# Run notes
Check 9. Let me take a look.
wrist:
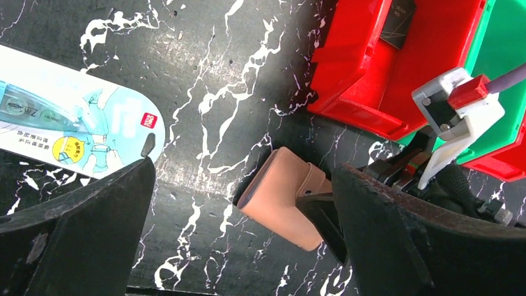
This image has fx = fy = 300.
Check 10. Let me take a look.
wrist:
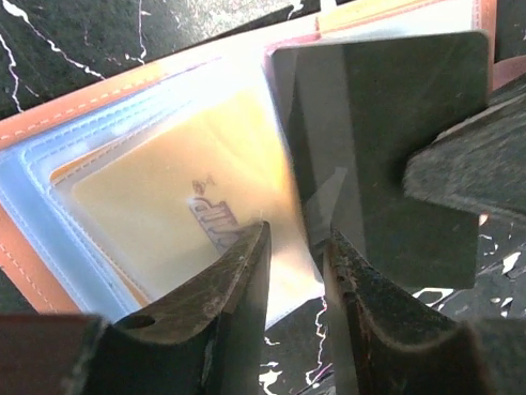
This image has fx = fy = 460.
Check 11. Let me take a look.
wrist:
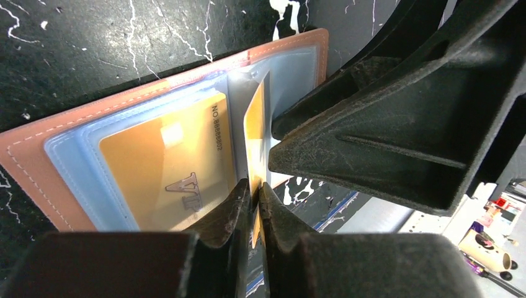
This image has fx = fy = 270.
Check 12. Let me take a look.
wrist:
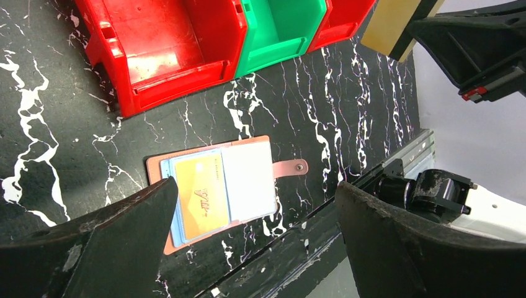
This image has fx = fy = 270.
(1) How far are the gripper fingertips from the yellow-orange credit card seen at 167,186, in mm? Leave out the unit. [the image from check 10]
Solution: 44
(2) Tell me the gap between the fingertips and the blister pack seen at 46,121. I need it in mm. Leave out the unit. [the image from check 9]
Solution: 163
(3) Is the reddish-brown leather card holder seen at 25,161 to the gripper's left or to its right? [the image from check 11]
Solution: left
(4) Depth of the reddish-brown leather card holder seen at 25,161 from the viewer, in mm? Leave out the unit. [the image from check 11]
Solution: 88
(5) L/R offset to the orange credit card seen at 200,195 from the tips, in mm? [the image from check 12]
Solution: 61 left
